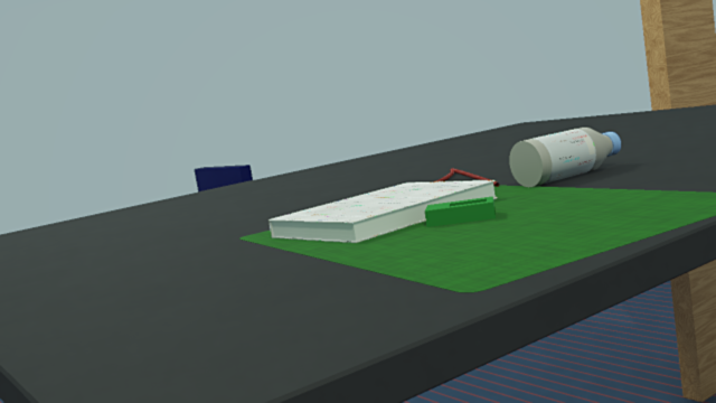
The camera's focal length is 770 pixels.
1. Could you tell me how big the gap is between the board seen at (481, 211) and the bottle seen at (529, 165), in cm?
13.6 centimeters
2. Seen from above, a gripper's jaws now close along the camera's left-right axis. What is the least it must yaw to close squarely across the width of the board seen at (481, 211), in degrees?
79°
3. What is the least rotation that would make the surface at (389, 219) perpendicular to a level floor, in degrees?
1°
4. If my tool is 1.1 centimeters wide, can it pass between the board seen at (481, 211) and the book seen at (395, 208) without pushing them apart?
no
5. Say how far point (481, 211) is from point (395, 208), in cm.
8.8 centimeters
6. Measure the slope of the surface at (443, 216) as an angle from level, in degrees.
90°
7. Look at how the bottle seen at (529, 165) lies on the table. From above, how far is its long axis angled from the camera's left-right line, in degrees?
31°
